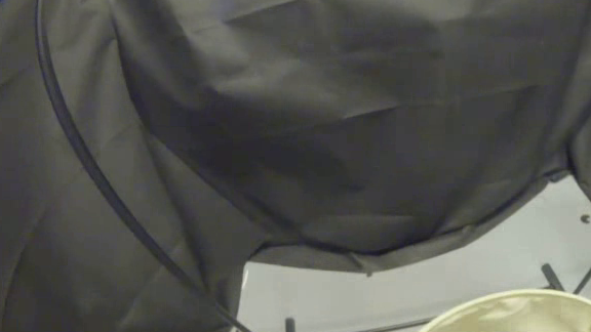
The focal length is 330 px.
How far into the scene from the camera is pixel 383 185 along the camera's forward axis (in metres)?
0.785

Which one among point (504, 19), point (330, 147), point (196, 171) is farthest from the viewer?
point (196, 171)

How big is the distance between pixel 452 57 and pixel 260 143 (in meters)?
0.507

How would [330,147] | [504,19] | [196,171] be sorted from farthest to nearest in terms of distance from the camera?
[196,171] → [330,147] → [504,19]

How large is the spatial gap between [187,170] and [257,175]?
0.205 meters

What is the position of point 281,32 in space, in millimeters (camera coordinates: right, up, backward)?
(-56, 349, -714)

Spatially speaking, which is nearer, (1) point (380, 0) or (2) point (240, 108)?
(1) point (380, 0)

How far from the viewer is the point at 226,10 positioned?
2.414 feet

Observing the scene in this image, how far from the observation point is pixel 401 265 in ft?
2.689

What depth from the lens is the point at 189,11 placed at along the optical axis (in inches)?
30.03

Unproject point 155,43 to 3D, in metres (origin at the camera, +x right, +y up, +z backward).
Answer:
(-0.429, 0.386, -0.815)

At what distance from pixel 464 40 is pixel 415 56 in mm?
115

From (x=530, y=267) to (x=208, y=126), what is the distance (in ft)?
3.154

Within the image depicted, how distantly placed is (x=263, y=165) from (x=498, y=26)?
2.216 feet

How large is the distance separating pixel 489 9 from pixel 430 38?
15.7 cm

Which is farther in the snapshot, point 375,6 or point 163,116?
point 163,116

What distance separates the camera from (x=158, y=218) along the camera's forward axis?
78.5 centimetres

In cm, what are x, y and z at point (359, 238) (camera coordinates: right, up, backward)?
(17.0, -22.4, -86.5)

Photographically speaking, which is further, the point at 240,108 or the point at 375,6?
the point at 240,108

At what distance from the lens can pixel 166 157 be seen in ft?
2.811

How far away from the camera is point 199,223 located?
906 mm

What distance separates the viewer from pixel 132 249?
0.713m

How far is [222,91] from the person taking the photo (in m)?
0.798
